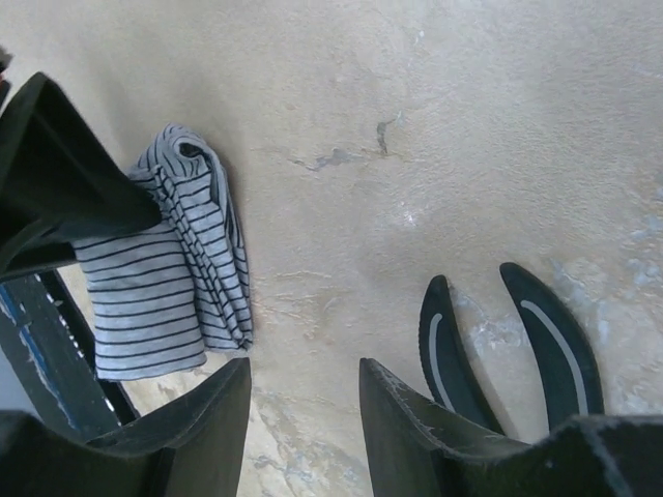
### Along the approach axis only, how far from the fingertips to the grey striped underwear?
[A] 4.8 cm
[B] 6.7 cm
[B]

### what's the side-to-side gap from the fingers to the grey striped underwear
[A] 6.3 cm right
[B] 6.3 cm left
[B]

